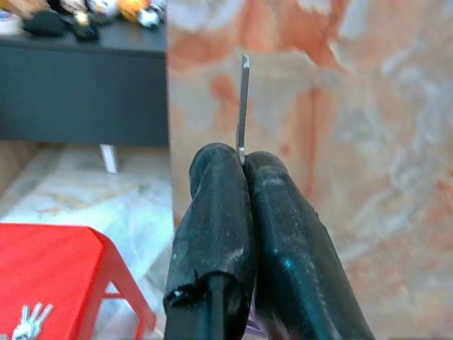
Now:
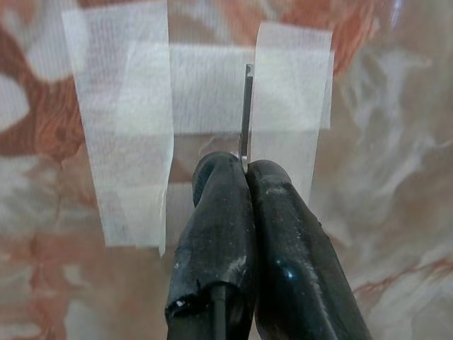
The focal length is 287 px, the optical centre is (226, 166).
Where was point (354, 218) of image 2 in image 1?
out of view
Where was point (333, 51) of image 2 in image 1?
out of view
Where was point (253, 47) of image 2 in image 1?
out of view
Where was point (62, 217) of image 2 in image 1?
out of view
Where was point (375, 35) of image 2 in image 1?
out of view
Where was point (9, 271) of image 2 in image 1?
out of view
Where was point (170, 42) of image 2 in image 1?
out of view
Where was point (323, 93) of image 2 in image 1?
out of view
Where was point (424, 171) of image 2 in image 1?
out of view
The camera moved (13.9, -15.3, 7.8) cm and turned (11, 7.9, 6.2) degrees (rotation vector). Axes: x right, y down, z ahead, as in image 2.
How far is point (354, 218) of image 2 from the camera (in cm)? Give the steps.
In image 1: out of view, so can't triangulate
Depth ≈ 17.3 cm
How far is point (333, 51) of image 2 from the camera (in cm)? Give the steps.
In image 1: out of view, so can't triangulate
Depth ≈ 12.6 cm
